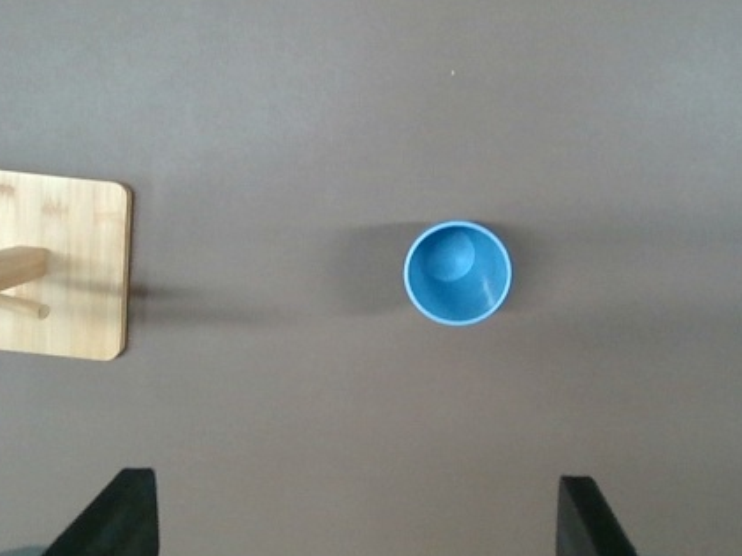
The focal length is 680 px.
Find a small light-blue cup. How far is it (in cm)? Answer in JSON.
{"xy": [456, 266], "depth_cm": 60.8}
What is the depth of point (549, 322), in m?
0.621
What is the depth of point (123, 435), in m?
0.630
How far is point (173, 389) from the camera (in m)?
0.625
